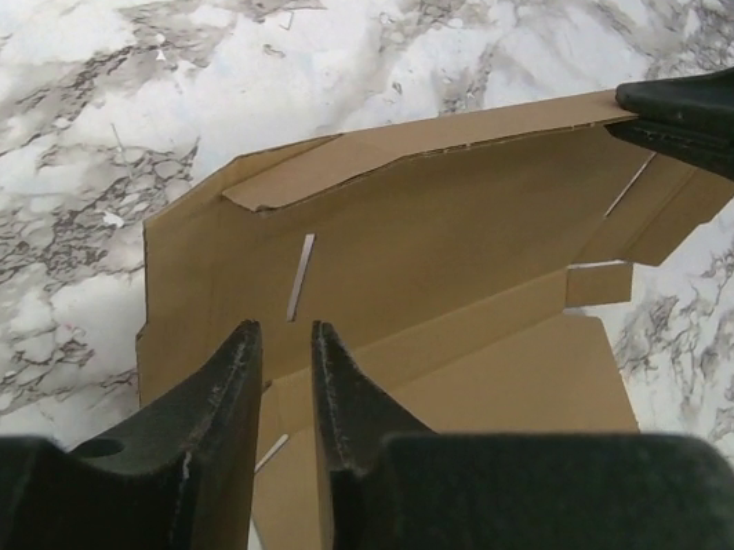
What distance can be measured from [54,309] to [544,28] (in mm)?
384

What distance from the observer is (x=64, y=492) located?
35mm

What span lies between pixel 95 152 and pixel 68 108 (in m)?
0.023

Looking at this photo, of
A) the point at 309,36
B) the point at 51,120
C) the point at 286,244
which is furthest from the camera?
the point at 309,36

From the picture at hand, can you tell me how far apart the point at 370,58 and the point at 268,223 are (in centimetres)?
20.6

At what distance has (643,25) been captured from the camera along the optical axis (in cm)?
51.7

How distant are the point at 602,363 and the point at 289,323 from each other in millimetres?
231

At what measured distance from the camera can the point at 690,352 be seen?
1.478ft

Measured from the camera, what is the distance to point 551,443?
0.035m

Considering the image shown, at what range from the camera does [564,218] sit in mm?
292

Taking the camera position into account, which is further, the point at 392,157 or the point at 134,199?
the point at 134,199

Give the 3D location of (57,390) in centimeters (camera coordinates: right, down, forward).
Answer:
(-12.1, 4.5, 22.3)

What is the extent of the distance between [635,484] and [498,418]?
0.308m

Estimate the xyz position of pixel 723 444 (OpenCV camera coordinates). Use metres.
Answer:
(0.252, 0.120, 0.448)

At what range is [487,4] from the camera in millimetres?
414

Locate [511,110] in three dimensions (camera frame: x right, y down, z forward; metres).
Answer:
(0.044, -0.051, 0.188)

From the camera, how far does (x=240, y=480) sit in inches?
3.81

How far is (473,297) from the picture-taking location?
31.7 centimetres

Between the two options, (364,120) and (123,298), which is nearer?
(123,298)

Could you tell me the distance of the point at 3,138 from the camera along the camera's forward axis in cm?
23.0

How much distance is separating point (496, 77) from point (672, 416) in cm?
25.8

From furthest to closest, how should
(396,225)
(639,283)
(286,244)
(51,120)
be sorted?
(639,283) → (51,120) → (396,225) → (286,244)

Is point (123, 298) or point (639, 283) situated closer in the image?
point (123, 298)
